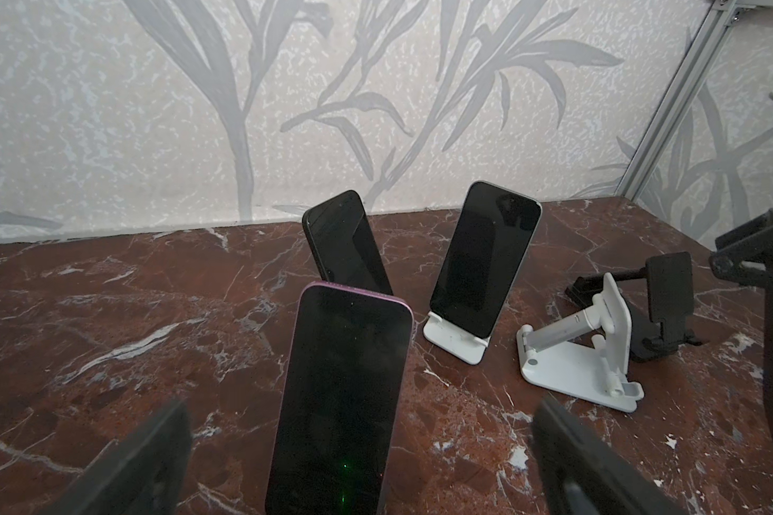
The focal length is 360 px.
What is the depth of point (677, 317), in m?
0.395
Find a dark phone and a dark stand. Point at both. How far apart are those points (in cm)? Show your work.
Dark phone: at (499, 217), depth ≈ 35.2 cm
Dark stand: at (660, 331), depth ≈ 39.2 cm
Difference across the image ≈ 22.8 cm
Depth difference = 39.2 - 35.2 = 4.0 cm
Total distance = sqrt(difference across the image^2 + depth difference^2) = sqrt(22.8^2 + 4.0^2) = 23.1 cm
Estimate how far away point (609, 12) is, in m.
0.584
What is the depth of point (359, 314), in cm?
21.3
